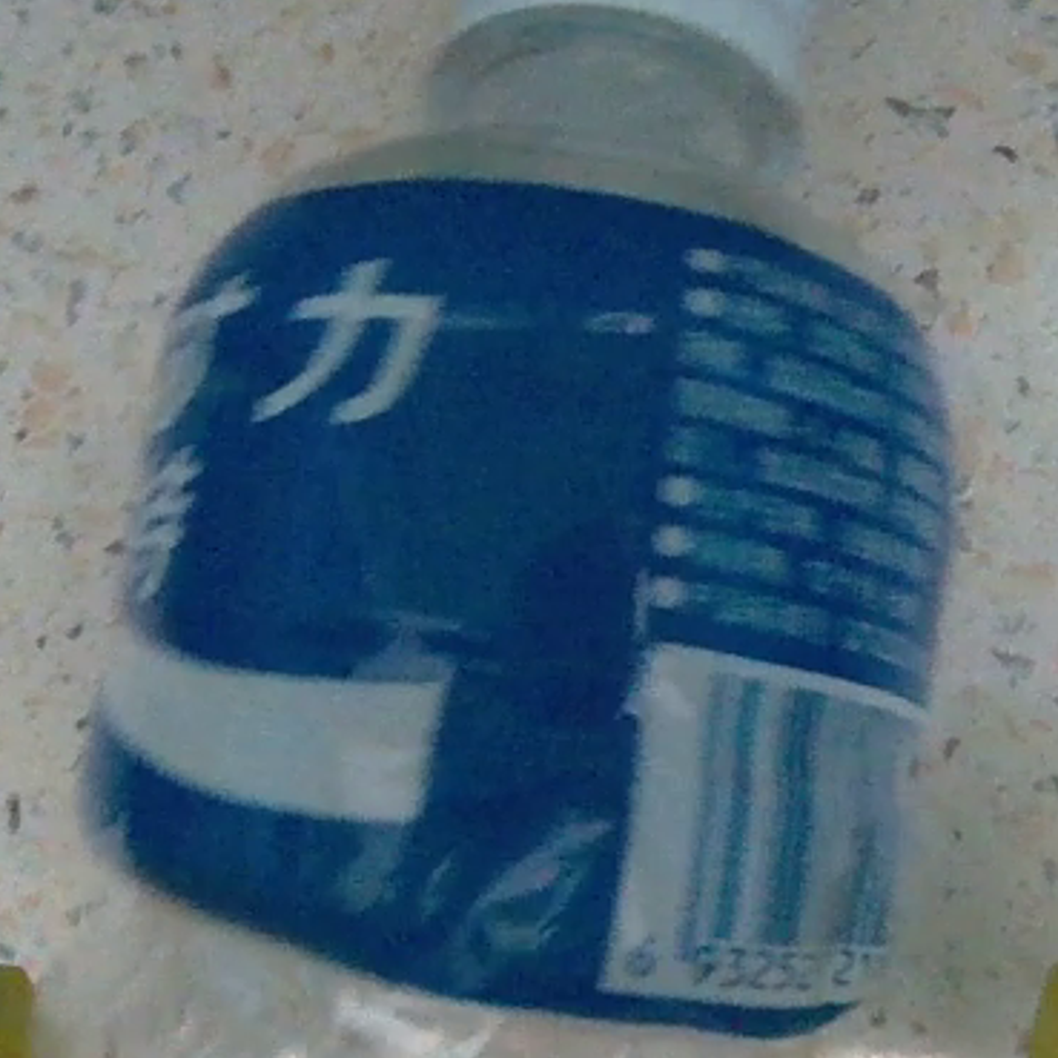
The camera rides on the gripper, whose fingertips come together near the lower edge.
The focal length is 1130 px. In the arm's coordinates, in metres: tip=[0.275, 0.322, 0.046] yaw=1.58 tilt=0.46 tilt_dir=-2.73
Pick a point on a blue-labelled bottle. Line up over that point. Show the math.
Blue-labelled bottle: at (531, 566)
Spot straight below the gripper: (586, 909)
Error right in the image ≈ 0.006 m (measured parallel to the ground, though from here the point appears left of the landing spot)
Error up in the image ≈ 0.038 m
Image right, in the arm's axes = (cos(yaw), sin(yaw)) = (cos(1.58), sin(1.58)) = (-0.009, 1.000)
Image up, in the arm's axes = (-sin(yaw), cos(yaw)) = (-1.000, -0.009)
Move = error right × image right + error up × image up = 0.006 × (-0.009, 1.000) + 0.038 × (-1.000, -0.009) = (-0.038, 0.006) m
New position = tip + move = (0.275, 0.322) + (-0.038, 0.006) = (0.237, 0.328) m
Length of the move = √((-0.038)² + 0.006²) = 0.038 m
Lined up to begin with (within 0.02 m)? 0.038 ≥ 0.02, so no
